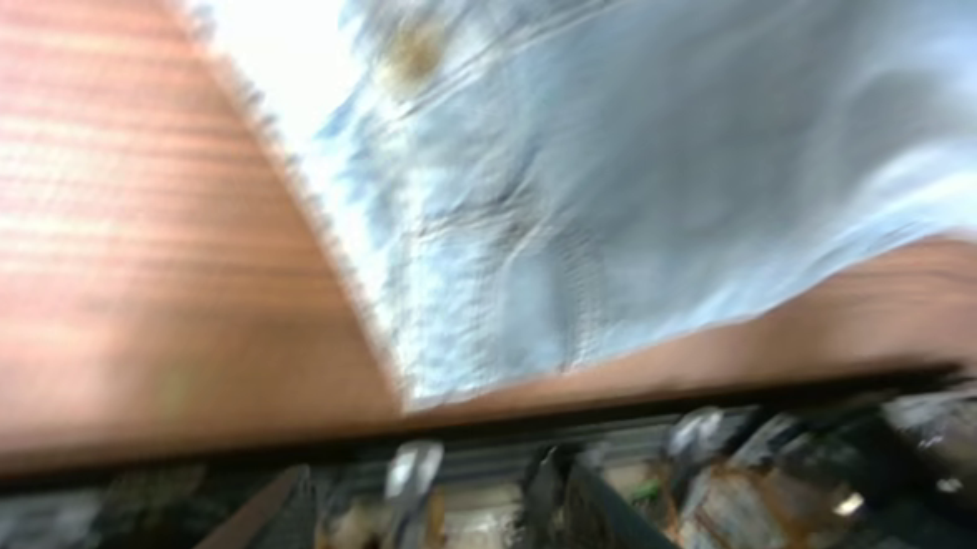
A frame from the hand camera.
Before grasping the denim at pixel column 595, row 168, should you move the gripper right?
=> Yes.
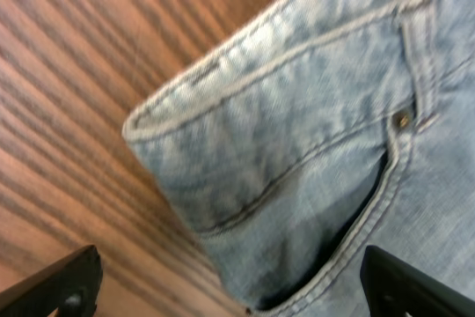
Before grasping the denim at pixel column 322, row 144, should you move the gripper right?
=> Yes.
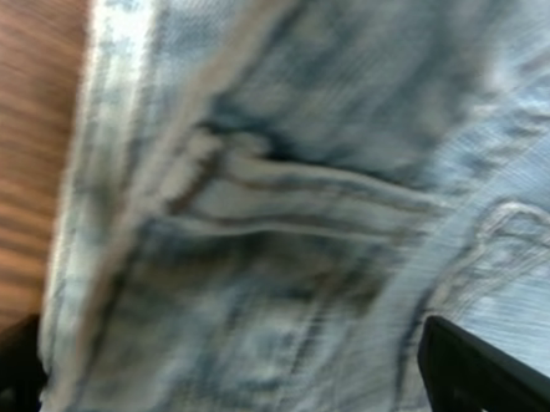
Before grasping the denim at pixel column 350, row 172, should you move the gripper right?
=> Yes.
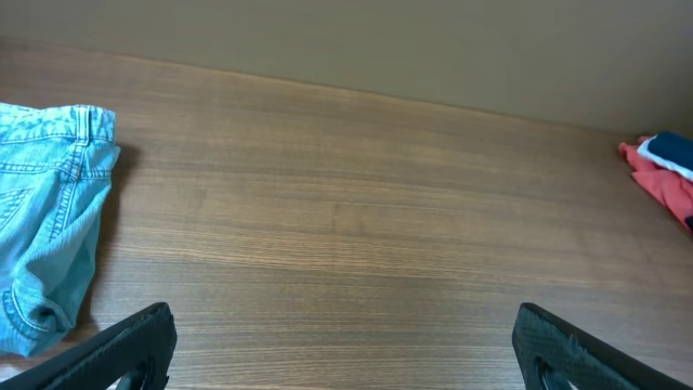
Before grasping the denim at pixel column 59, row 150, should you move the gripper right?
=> No.
